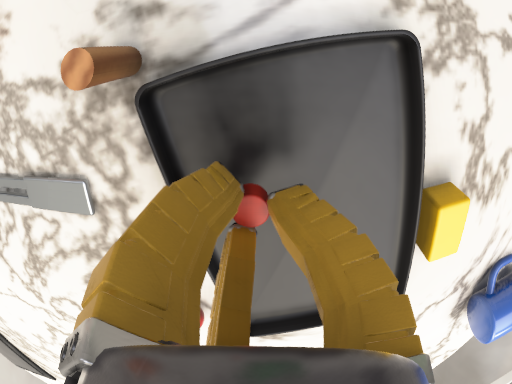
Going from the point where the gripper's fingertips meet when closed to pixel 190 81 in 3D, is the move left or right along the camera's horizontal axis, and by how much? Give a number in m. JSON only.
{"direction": "left", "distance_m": 0.032}

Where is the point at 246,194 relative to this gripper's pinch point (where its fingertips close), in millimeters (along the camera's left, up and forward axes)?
(2, 9, -5)

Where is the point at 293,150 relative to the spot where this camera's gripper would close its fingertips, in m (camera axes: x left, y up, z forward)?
(-0.025, 0.034, 0.014)

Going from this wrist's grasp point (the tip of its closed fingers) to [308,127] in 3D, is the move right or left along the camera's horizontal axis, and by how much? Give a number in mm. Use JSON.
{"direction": "right", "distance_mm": 32}

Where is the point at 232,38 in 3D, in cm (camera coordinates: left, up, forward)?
(1.2, 8.0, 12.2)

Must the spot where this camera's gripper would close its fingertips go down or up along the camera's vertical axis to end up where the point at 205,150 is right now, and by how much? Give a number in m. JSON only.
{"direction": "up", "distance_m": 0.034}

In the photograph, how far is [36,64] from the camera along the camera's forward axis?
11.8 cm

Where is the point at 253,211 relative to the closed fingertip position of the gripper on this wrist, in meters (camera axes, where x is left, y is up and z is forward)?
(-0.002, 0.000, -0.001)

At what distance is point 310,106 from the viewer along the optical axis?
0.137m

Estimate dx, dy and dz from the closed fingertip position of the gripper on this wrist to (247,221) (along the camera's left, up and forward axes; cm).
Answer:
(0.1, -0.6, 0.2)

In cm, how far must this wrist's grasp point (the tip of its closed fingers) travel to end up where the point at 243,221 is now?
0.7

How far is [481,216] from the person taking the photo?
0.180 m

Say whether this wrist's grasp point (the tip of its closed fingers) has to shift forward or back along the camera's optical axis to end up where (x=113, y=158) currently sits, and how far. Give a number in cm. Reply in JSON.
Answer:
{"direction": "forward", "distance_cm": 1.8}

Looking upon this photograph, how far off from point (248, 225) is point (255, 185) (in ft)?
0.070

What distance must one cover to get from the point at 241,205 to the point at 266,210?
1.3cm

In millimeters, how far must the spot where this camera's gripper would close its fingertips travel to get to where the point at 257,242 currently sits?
54

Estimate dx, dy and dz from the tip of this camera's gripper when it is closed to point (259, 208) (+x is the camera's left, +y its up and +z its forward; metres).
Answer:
(-0.005, 0.001, -0.002)

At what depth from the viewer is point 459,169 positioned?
0.518 feet

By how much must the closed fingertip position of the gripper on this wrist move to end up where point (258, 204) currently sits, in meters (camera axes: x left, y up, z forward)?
(-0.004, 0.004, -0.003)

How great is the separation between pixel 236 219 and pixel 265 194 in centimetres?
2.0
